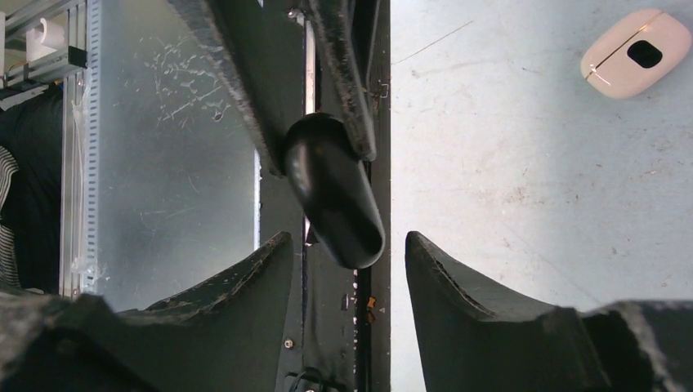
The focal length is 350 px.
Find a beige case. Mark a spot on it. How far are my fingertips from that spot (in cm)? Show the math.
Where the fingertips would meet: at (347, 238), depth ≈ 14.9 cm
Beige case: at (612, 71), depth ≈ 22.7 cm
Forward = object depth − fingertip depth = 22.7 − 14.9 = 7.8 cm
Right of the fingertips ≈ 17.2 cm
Down from the fingertips ≈ -9.9 cm
Straight-line distance = √(forward² + right² + down²) = √(7.8² + 17.2² + (-9.9)²) = 21.3 cm
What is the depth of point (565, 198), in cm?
25.7
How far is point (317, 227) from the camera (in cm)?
11.8
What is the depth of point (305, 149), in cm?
10.7
